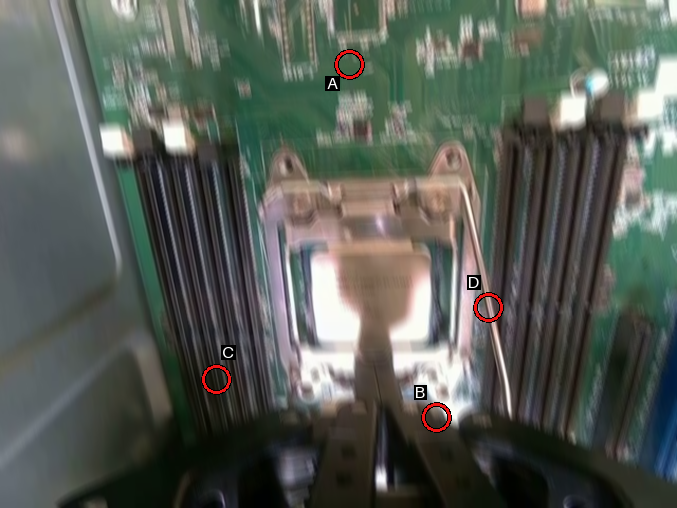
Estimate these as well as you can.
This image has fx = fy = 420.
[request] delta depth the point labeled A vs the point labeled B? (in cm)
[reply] 2.3
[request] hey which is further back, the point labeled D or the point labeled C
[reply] point labeled C
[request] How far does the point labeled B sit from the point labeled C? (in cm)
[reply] 10.3
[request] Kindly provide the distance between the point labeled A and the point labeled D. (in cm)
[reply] 9.7
